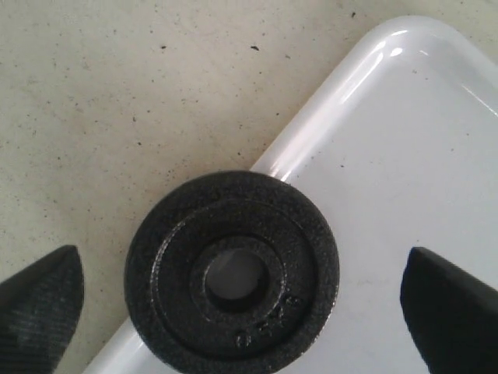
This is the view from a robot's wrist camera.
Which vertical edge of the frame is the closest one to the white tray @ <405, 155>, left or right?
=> Right.
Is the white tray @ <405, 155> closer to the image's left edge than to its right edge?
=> No.
